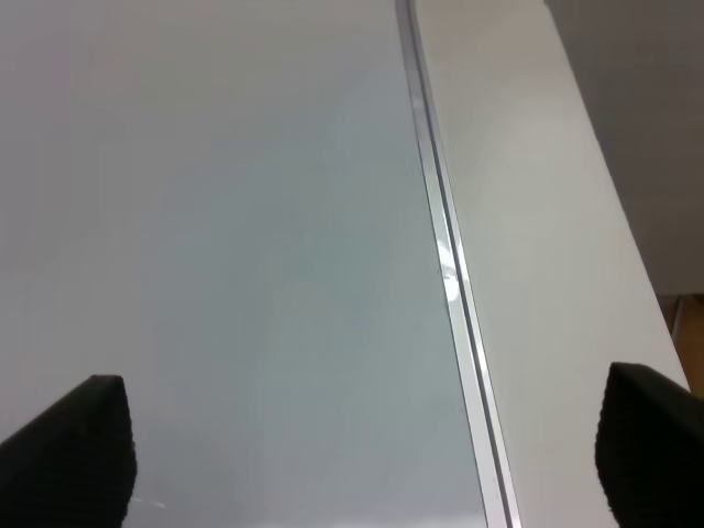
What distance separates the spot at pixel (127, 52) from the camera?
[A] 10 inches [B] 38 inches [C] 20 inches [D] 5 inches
C
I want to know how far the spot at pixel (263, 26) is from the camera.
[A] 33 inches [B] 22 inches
B
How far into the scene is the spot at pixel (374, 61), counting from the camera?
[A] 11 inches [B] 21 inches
B
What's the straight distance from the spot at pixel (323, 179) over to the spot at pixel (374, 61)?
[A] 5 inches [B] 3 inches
A
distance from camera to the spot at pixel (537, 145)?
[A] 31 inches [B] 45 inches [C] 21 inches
C
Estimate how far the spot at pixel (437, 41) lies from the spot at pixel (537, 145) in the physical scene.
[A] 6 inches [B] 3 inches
A
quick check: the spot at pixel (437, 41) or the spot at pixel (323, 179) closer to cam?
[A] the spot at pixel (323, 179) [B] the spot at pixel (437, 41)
A
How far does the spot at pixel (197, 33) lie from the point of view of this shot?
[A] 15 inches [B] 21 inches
B
